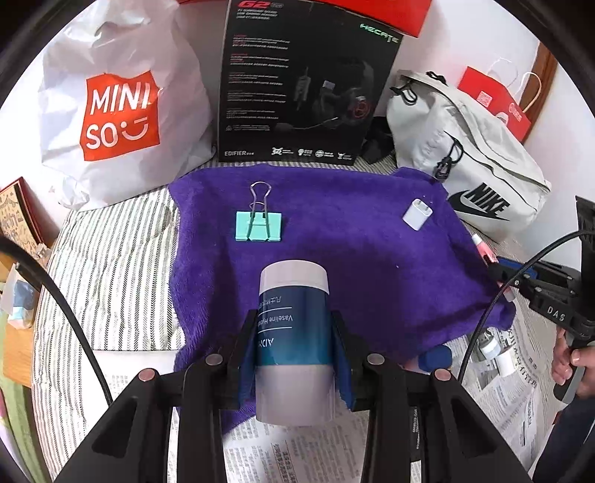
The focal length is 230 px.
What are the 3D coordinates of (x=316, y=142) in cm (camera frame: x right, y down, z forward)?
(3.1, -16.3, 28.7)

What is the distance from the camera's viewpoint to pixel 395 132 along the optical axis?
0.31 metres

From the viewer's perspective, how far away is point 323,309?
0.10m

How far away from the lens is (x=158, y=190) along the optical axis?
0.773ft

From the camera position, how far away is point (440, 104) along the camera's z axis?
0.681ft

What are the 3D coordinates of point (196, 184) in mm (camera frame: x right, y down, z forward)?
(-93, -71, 196)

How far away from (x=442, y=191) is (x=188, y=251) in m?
0.33

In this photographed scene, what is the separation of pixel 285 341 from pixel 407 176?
30.5cm

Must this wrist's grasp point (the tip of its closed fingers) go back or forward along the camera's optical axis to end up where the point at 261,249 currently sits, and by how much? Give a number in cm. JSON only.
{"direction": "forward", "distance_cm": 7.4}

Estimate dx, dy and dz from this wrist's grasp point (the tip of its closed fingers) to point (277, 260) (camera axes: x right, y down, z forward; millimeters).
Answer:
(-14, -34, 70)

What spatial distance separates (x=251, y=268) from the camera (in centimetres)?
19.2

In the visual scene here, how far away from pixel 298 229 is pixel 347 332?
15.0 cm

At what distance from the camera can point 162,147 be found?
0.18 meters

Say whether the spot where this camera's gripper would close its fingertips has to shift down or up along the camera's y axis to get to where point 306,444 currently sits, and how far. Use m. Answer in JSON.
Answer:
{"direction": "down", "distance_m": 0.097}

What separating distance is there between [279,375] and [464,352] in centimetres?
22.2

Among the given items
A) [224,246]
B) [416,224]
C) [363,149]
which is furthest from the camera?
[363,149]

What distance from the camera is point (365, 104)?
9.66 inches

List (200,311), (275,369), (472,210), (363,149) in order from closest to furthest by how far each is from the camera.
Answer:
(275,369) → (200,311) → (472,210) → (363,149)

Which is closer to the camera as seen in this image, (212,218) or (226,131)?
(212,218)

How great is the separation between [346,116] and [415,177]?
134mm

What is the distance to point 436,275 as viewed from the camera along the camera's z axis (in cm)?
22.8

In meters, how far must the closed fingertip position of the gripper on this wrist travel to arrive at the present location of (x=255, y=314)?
0.03

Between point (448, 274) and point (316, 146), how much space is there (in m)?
0.24

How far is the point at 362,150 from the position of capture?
36.1 cm

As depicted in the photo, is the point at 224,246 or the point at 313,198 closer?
the point at 224,246

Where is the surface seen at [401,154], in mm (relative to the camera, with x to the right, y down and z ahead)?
(180, -175, 322)

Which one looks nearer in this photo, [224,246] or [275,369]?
[275,369]
